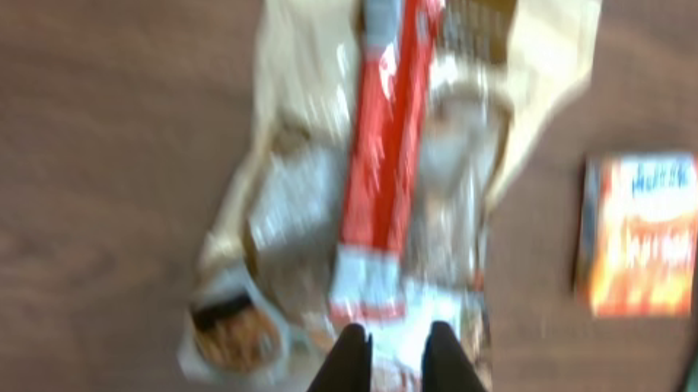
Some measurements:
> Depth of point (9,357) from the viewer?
about 25.3 cm
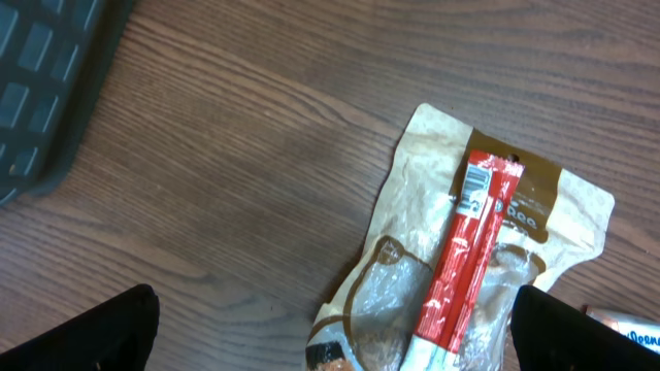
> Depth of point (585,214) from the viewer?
about 23.3 cm
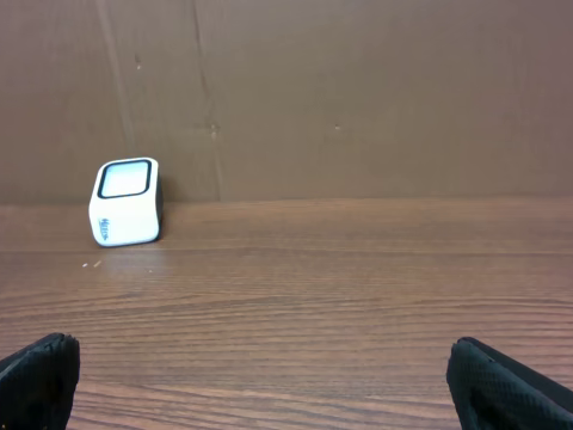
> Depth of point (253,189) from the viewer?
about 63.7 cm
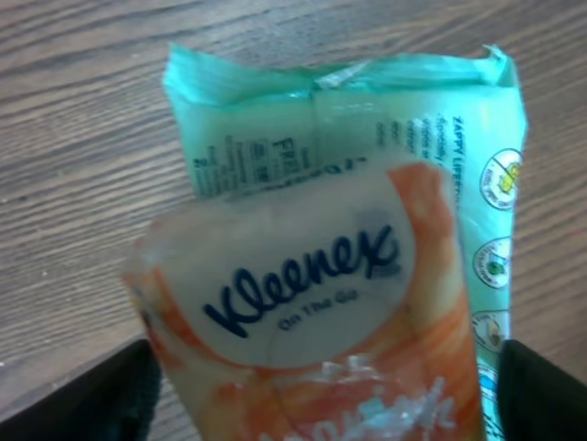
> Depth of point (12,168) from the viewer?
about 18.3 cm
